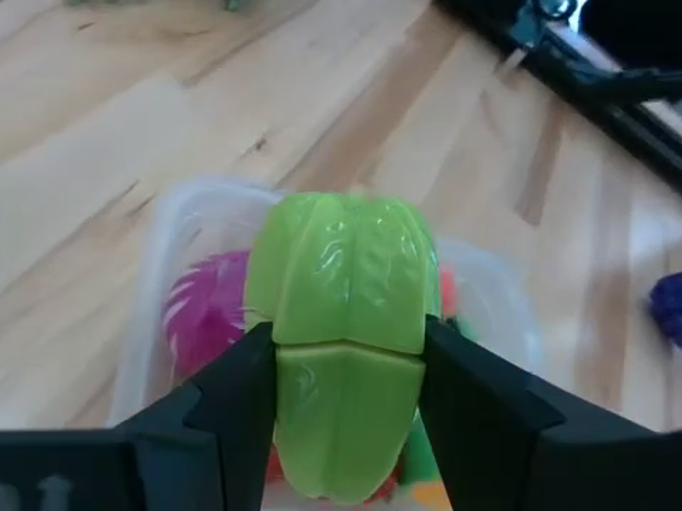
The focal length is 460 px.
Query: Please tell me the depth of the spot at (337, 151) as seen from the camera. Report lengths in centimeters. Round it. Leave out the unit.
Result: 30
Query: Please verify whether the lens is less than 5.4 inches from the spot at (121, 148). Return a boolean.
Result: False
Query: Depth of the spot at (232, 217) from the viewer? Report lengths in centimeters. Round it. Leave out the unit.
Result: 18
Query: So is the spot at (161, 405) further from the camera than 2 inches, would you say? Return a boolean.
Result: True
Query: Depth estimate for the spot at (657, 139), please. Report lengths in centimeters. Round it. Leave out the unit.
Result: 51
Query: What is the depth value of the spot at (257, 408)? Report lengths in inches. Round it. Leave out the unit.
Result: 3
